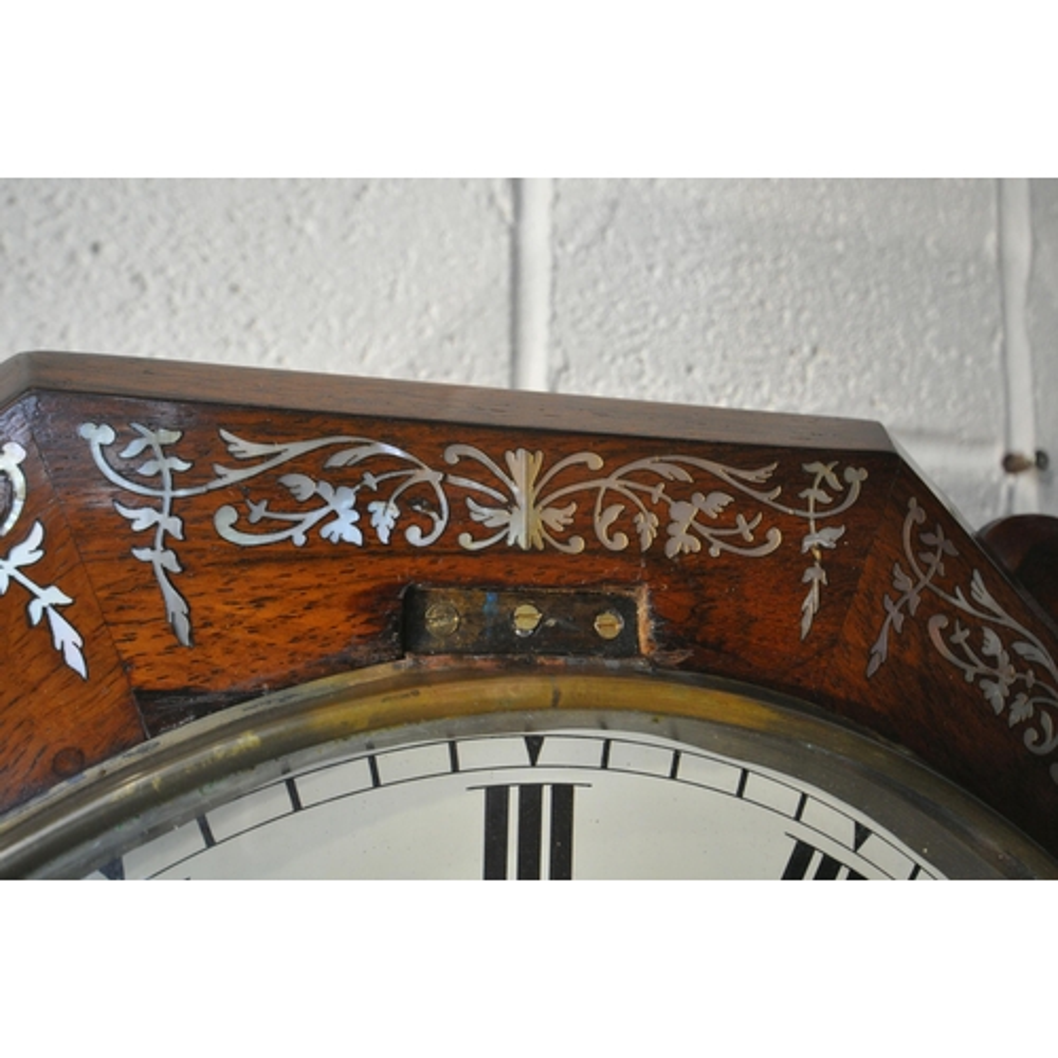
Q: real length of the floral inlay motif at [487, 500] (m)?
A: around 0.164 m
